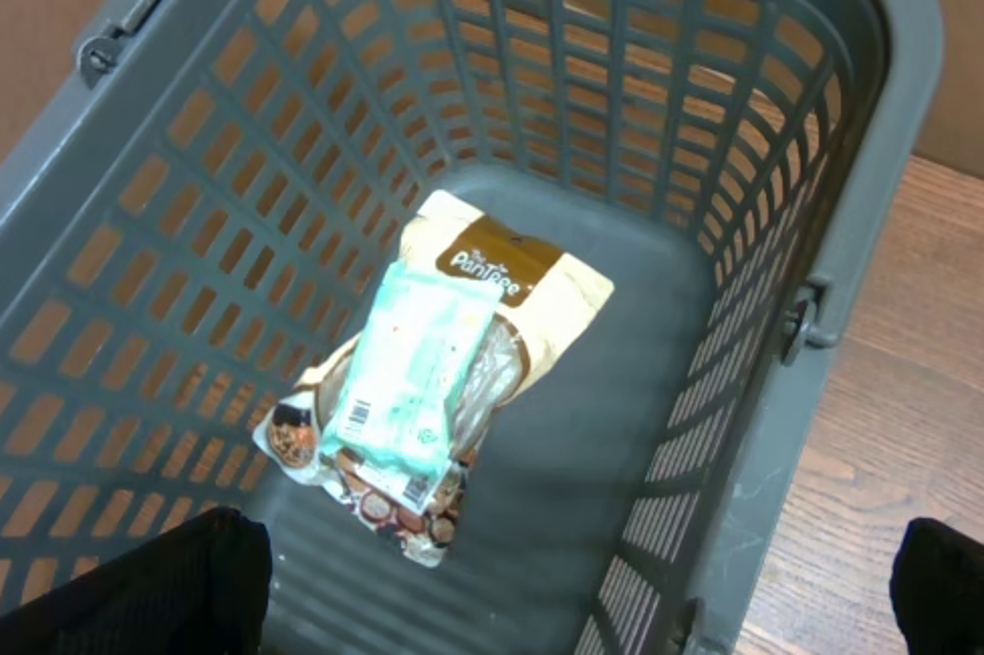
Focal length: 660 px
**Would moving the gripper right in the camera's view bring it closer to the pale blue packet @ 434,307?**
no

**Were the photo reflected across its horizontal midline, where would the grey basket @ 662,101 end up, right or left?**
right

**Would tapping the grey basket @ 662,101 from the left move it closer to the middle of the image?**
no

